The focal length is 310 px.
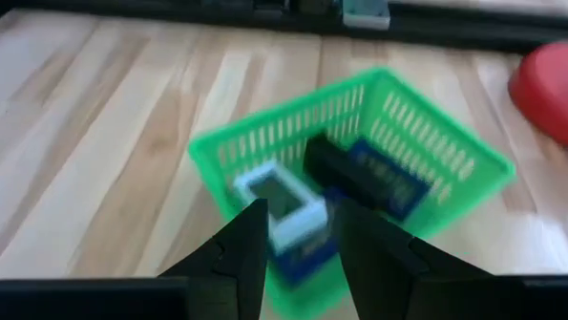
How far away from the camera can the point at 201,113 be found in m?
0.272

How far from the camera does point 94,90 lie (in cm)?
28.7

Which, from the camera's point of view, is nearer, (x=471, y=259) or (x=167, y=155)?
(x=471, y=259)

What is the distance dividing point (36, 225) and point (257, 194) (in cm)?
15.1

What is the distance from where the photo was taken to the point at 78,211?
0.688ft

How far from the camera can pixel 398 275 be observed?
62mm

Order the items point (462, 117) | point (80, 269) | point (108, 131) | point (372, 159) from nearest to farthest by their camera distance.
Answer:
1. point (80, 269)
2. point (372, 159)
3. point (108, 131)
4. point (462, 117)

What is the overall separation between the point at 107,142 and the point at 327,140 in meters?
0.176

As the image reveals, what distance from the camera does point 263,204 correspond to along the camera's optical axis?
0.327 ft

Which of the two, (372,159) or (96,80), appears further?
(96,80)

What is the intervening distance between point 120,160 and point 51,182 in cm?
4.9

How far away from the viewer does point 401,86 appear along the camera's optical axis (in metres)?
0.219

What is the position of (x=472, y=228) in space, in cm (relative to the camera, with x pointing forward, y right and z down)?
(21.1, 12.8, 4.7)

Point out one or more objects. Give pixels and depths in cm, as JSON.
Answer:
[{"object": "green bin", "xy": [424, 169], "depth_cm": 21.7}, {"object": "white-and-blue block", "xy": [280, 204], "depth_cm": 18.3}]

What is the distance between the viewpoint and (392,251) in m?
0.067

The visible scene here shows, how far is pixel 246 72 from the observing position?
31.0cm

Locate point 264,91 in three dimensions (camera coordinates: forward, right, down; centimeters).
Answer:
(29.3, -1.8, -6.4)

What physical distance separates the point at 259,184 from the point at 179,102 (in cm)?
13.8
